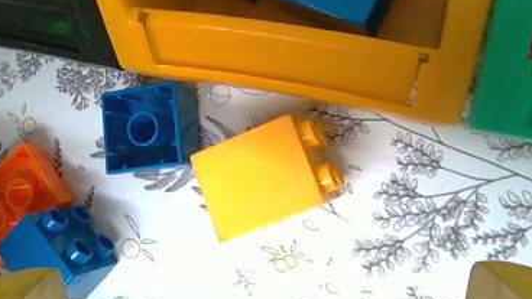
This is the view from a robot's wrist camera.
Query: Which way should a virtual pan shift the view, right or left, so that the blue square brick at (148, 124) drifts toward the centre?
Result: Left.
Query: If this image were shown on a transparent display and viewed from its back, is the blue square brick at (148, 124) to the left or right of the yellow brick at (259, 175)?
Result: Right.
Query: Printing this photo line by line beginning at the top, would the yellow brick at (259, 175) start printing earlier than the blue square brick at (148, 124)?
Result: No.
